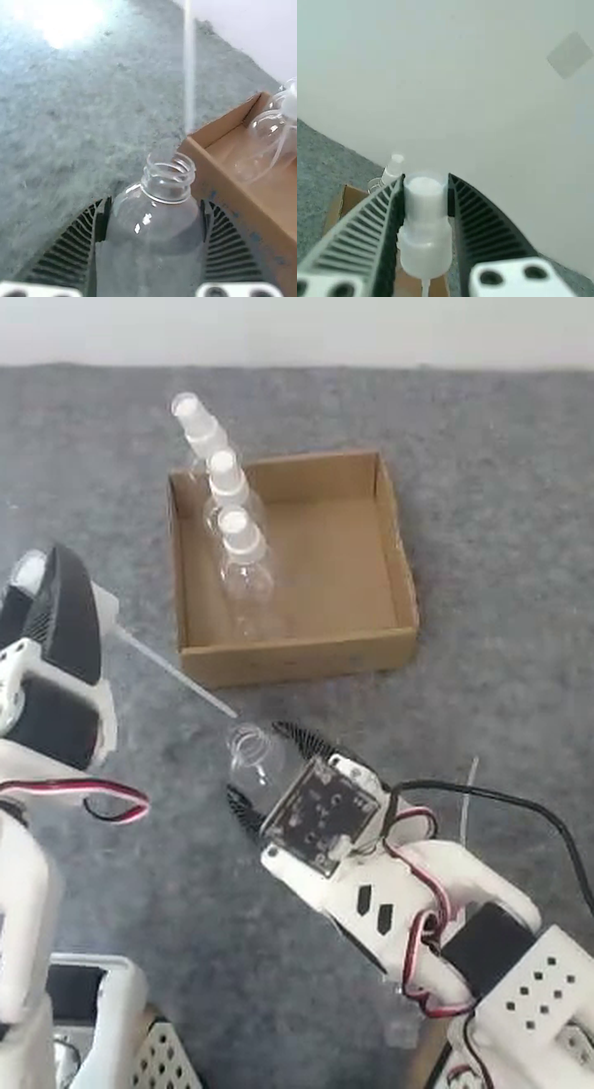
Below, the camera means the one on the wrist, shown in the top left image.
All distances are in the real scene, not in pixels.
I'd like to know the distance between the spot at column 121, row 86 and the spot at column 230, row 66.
9.7 in.

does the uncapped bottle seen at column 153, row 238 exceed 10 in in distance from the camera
No.

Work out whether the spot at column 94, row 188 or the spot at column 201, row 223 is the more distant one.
The spot at column 94, row 188.

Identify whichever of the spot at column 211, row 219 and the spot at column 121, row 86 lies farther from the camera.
The spot at column 121, row 86.

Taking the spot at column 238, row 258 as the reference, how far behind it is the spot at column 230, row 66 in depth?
17.3 in.

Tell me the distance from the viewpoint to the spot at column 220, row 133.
13.9 in.

